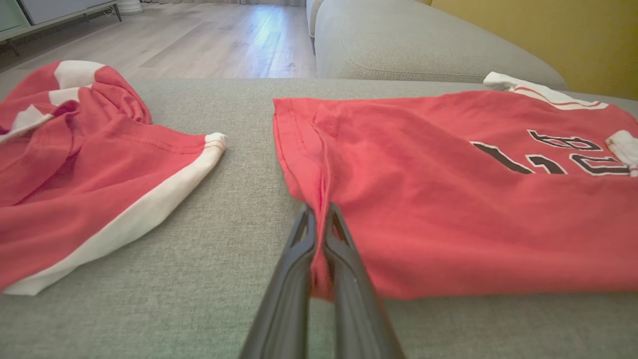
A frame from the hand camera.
[INFO] the jersey seen at [474, 225] depth (from camera): 14.0 cm
[INFO] distance camera to the point at [98, 76]: 21.5 cm
[INFO] the point at [533, 192] z distance from camera: 16.1 cm
[INFO] greater camera distance (the point at [448, 227], the point at [109, 334]): the point at [448, 227]
[INFO] the point at [533, 192] / the jersey seen at [474, 225] distance: 6.2 cm
